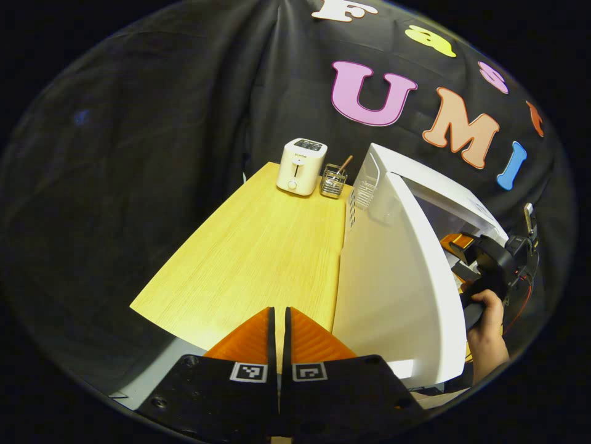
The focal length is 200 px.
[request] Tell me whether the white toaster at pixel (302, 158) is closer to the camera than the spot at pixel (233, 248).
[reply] no
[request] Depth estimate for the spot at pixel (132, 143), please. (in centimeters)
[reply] Estimated at 27.9cm.
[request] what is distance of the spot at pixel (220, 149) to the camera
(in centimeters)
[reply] About 65.2cm from the camera.
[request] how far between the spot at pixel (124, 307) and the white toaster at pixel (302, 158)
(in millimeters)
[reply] That's roughly 730mm.
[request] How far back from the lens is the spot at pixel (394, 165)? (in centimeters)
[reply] Approximately 35.0cm.
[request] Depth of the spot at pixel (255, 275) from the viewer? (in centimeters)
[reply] Around 36.1cm.
